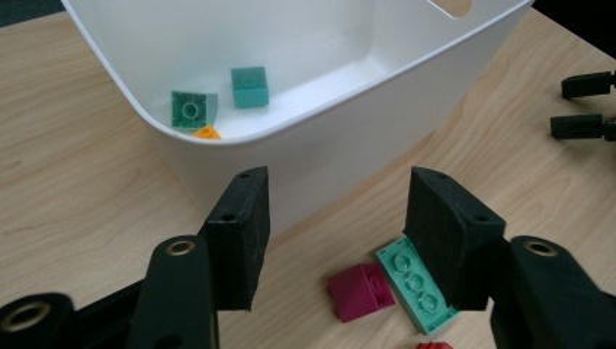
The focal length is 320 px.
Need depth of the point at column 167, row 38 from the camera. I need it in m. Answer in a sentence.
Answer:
Along the camera's viewing axis, the point at column 167, row 38 is 0.247 m out.
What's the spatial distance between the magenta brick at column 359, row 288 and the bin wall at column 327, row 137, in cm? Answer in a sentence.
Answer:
Going straight from the magenta brick at column 359, row 288 to the bin wall at column 327, row 137 covers 11.3 cm.
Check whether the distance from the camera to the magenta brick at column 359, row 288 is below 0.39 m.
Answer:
Yes.
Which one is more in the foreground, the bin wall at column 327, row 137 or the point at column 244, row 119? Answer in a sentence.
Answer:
Looking at the bin wall at column 327, row 137 and the point at column 244, row 119, the camera sits closer to the bin wall at column 327, row 137.
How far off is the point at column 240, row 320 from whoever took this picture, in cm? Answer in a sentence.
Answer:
In camera coordinates, the point at column 240, row 320 has a depth of 21.5 cm.
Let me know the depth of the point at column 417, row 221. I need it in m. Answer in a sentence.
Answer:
The point at column 417, row 221 is at a depth of 0.097 m.
